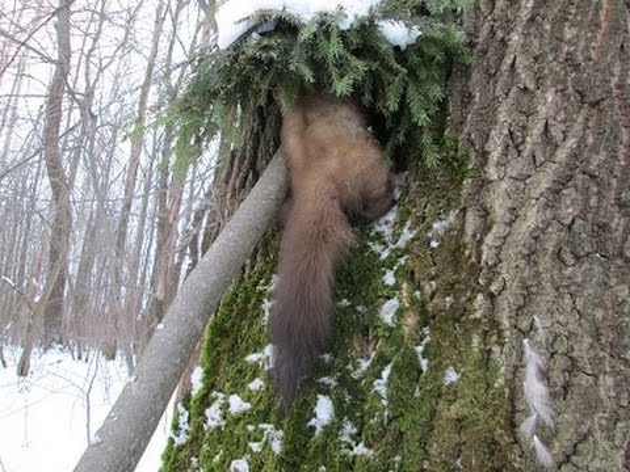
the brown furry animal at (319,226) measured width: 12.0 cm
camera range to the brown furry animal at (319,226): 103.2 cm
